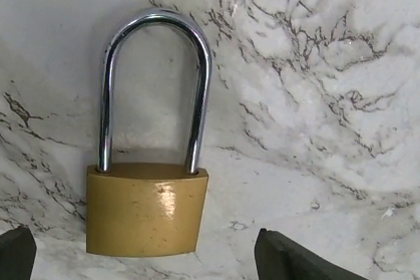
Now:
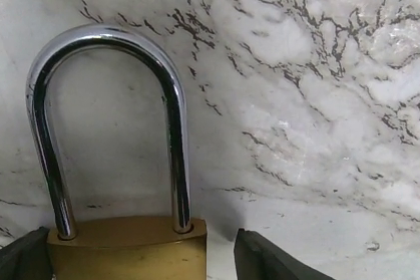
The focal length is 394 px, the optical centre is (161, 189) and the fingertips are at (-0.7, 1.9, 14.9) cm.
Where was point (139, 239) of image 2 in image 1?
[159, 176]
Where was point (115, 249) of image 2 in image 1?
[143, 180]
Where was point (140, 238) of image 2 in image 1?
[160, 175]
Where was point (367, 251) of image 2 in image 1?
[311, 209]
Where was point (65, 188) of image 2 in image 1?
[110, 129]
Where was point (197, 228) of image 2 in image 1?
[202, 173]
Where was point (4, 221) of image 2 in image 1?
[48, 157]
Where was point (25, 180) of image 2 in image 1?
[75, 123]
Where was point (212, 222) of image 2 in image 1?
[209, 172]
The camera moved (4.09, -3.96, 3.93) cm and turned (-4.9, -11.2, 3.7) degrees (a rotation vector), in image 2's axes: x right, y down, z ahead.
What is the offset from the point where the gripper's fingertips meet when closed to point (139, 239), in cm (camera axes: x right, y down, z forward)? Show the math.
Match in image 1: (159, 176)
Lens distortion: small
With the camera's turn undone = (159, 176) rotated by (4.9, 11.2, -3.7) degrees = (235, 139)
Parallax in y = 139 - 239 = -100 px
Pixels from centre = 139 - 189 = -50 px
Depth = (focal length * move down - pixels from centre * move ahead) / parallax = (394 * (-3.96) - (-50) * 3.93) / (-100) = (-1560.24 - (-196.5)) / (-100) = -1363.74 / (-100) = 13.6 cm
Right of the camera = (x - centre x) * depth / focal length = (139 - 161) * 13.6 / 394 = -0.8 cm
Down from the camera = (y - centre y) * depth / focal length = (239 - 189) * 13.6 / 394 = 1.7 cm
From the fingertips = (right, down, depth) - fingertips = (-0.8, 1.7, 13.6) - (-0.7, 1.9, 14.9) = (-0.1, -0.2, -1.3) cm
Between the fingers? maybe
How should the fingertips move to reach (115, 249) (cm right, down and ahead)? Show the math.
Match in image 1: (143, 180)
Lens distortion: small
With the camera's turn undone = (143, 180) rotated by (4.9, 11.2, -3.7) degrees = (219, 144)
Parallax in y = 144 - 249 = -105 px
Pixels from centre = 144 - 189 = -45 px
Depth = (focal length * move down - pixels from centre * move ahead) / parallax = (394 * (-3.96) - (-45) * 3.93) / (-105) = (-1560.24 - (-176.85)) / (-105) = -1383.39 / (-105) = 13.2 cm
Right of the camera = (x - centre x) * depth / focal length = (115 - 161) * 13.2 / 394 = -1.5 cm
Down from the camera = (y - centre y) * depth / focal length = (249 - 189) * 13.2 / 394 = 2.0 cm
From the fingertips = (right, down, depth) - fingertips = (-1.5, 2.0, 13.2) - (-0.7, 1.9, 14.9) = (-0.8, 0.1, -1.7) cm
Between the fingers? maybe
